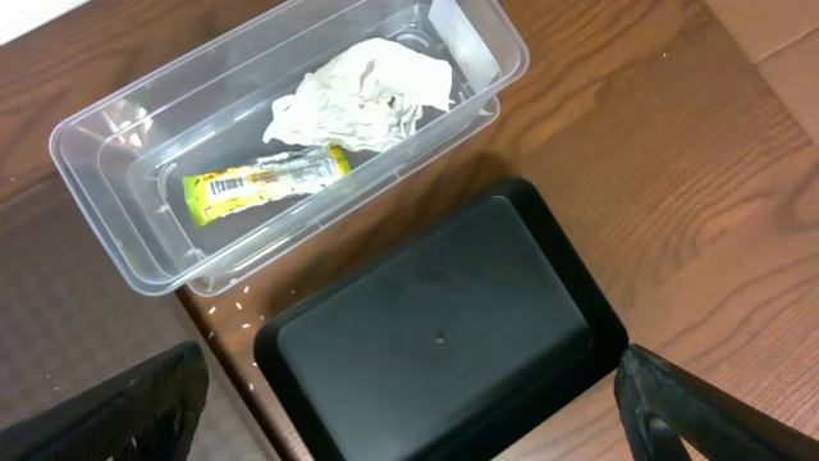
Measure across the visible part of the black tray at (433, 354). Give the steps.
Physical size ≈ 28.0 cm
Edges: (301, 436), (583, 266)
Size in the image = √((583 − 301)² + (436 − 266)²) = 329 px
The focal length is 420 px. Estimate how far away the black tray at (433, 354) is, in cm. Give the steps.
Depth = focal length × physical size / size in the image = 420 × 28.0 / 329 = 35.7 cm
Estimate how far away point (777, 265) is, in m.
0.41
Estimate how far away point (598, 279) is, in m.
0.39
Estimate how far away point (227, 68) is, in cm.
31.1
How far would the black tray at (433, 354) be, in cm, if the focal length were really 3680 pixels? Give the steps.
Depth = focal length × physical size / size in the image = 3680 × 28.0 / 329 = 313.2 cm
